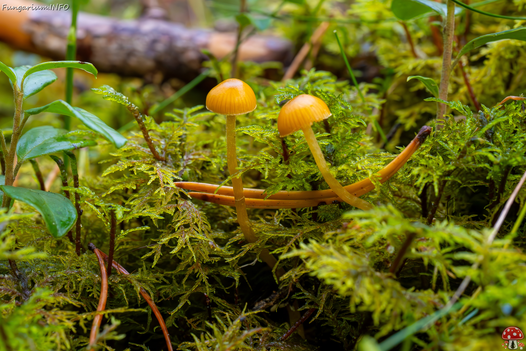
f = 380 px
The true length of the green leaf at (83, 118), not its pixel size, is 0.015 m.
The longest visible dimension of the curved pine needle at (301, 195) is 0.045 m.
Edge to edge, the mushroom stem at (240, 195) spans 0.002 m.
